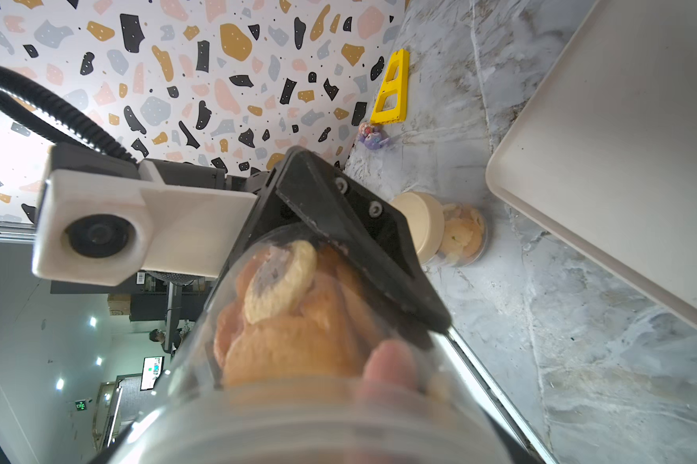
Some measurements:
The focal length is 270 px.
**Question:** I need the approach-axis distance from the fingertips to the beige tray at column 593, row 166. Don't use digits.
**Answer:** Nineteen centimetres.

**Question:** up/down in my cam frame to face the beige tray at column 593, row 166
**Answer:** Up.

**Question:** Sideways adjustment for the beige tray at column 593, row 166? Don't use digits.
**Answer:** Right by twenty-seven centimetres.

